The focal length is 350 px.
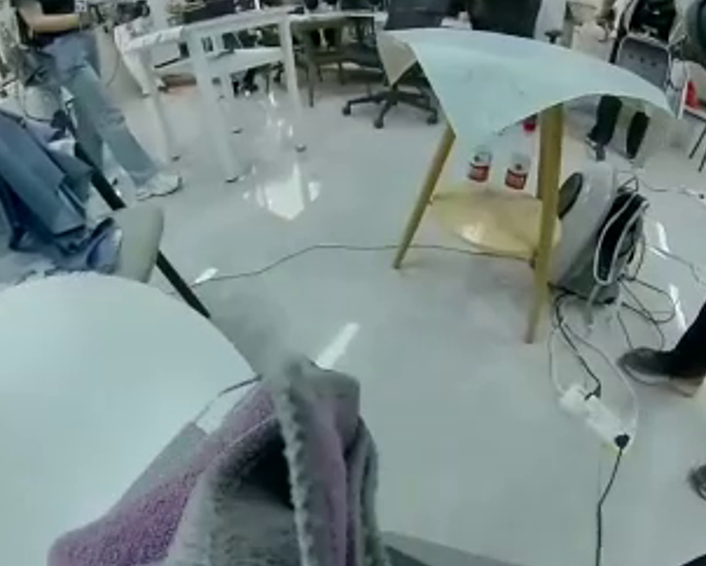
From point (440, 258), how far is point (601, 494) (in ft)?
2.944

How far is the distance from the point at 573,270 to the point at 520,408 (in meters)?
0.502

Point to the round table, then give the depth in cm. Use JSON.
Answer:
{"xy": [3, 466], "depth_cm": 11.9}

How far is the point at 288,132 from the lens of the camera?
91.94 inches

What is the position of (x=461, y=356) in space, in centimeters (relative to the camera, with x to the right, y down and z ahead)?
(30.9, 20.0, 96.7)

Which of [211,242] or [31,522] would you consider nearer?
[31,522]

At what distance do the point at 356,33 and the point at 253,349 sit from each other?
275.7cm

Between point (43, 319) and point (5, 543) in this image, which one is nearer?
point (5, 543)

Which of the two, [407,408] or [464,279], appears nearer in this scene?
[407,408]

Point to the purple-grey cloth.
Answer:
(307, 539)

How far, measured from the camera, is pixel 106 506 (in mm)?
110

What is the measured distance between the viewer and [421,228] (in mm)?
1442

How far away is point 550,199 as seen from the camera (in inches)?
31.04

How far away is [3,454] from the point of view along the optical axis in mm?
124

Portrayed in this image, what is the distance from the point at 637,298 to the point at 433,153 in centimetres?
129.8

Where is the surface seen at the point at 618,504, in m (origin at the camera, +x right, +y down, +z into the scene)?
(0.651, 0.483, 0.635)

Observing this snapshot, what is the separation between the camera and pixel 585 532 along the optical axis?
59.6 cm

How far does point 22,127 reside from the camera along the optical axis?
577 millimetres

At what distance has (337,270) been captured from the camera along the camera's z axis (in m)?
1.252
